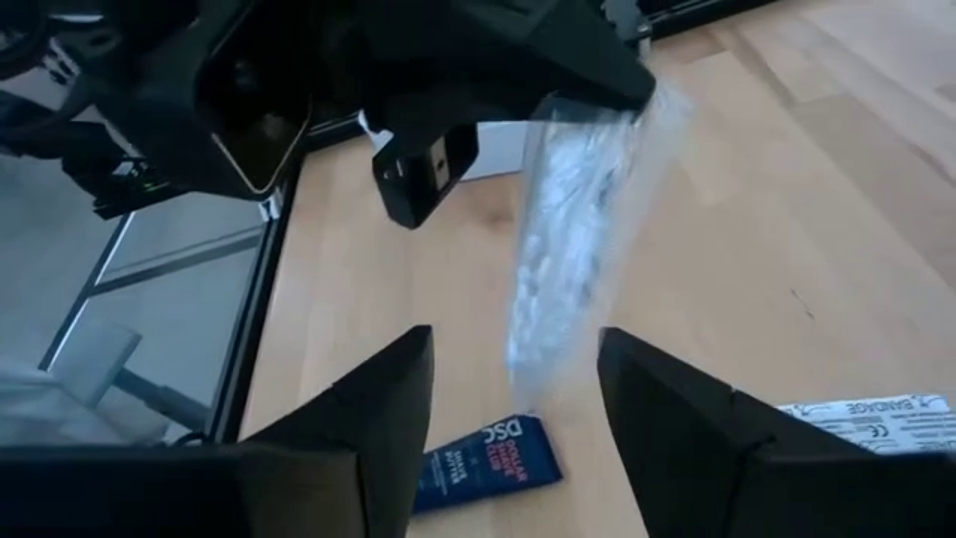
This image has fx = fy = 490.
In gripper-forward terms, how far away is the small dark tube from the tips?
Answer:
roughly 12.4 cm
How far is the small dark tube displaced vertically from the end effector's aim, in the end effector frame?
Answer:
14.7 cm down
